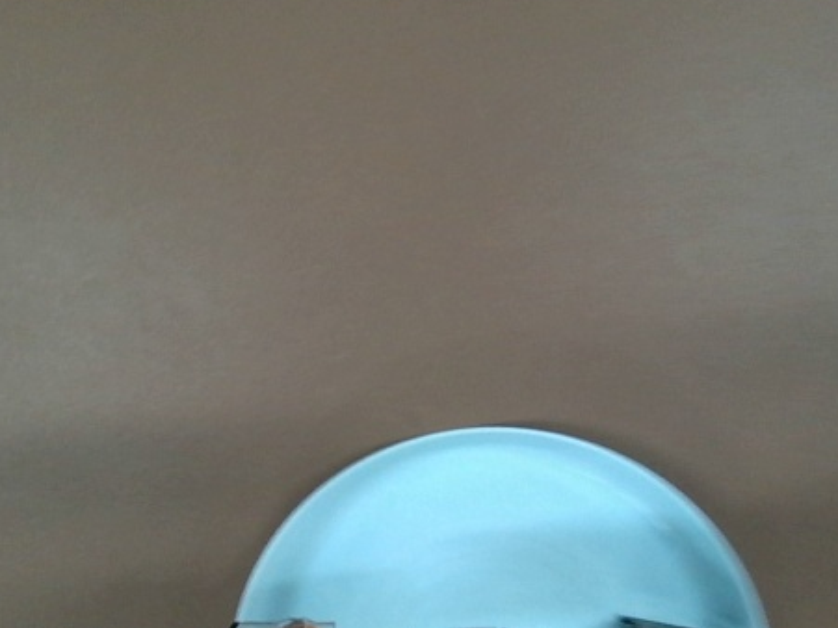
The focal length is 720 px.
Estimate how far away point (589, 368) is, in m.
0.252
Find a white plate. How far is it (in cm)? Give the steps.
Pixel: (515, 528)
Edges: (302, 501), (766, 622)
Size in pixels = √((766 - 302)² + (622 - 501)²) = 480 px
Physical size ≈ 16.0 cm
Depth = focal length × physical size / size in pixels = 720 × 16.0 / 480 = 24.0 cm
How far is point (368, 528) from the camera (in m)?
0.262
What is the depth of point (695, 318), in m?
0.248
